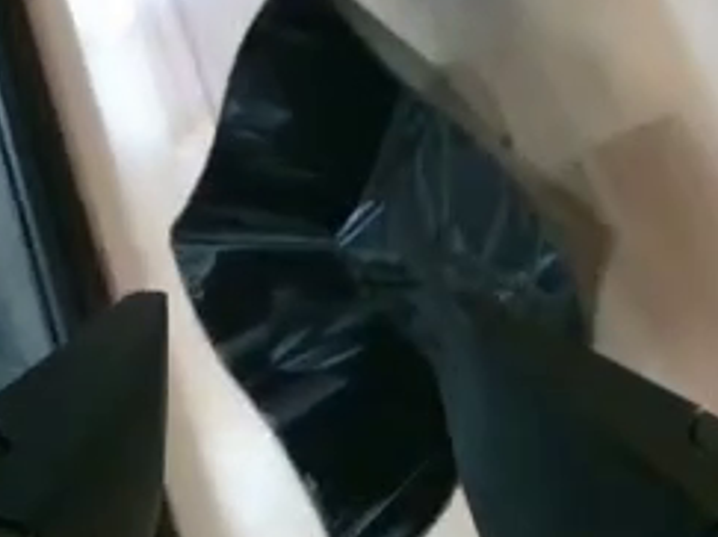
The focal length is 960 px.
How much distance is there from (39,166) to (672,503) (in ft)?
0.998

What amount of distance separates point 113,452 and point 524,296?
110 millimetres

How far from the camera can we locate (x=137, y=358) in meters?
0.086

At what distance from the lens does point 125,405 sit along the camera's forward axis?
0.259 feet

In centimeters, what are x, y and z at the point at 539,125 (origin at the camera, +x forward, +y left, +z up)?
(17.8, -3.2, 2.6)

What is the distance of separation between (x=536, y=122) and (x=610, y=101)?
0.016 m

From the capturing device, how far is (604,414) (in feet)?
0.259

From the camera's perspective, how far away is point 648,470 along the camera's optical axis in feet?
0.231

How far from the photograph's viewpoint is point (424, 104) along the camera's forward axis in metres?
0.179

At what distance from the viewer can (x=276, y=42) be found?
0.186 meters

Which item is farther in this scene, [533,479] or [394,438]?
[394,438]

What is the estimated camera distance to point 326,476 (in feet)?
0.658

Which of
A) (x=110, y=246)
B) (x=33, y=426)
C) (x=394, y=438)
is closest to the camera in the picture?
(x=33, y=426)

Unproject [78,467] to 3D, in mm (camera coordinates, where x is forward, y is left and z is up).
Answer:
(66, 20, -14)

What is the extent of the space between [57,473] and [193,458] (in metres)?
0.248

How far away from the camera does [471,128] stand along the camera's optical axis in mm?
178

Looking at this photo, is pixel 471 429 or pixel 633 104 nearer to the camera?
pixel 471 429
